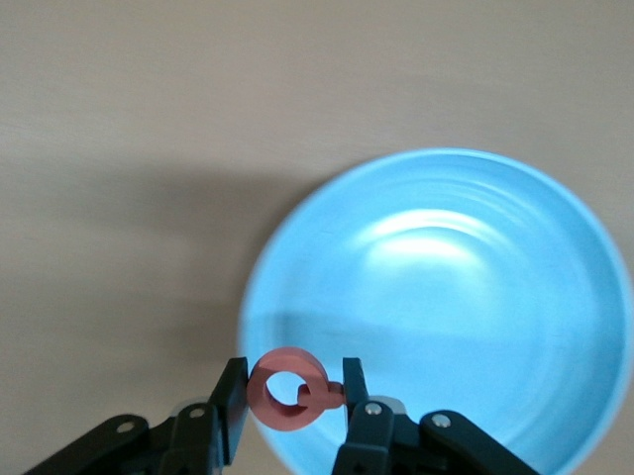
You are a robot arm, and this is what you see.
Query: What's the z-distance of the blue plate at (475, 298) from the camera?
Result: 0.208m.
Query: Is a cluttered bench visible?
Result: No.
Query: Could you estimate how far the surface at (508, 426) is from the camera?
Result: 0.211m.
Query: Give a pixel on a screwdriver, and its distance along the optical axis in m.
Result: Not in the image.
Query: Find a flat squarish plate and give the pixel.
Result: Flat squarish plate not found.
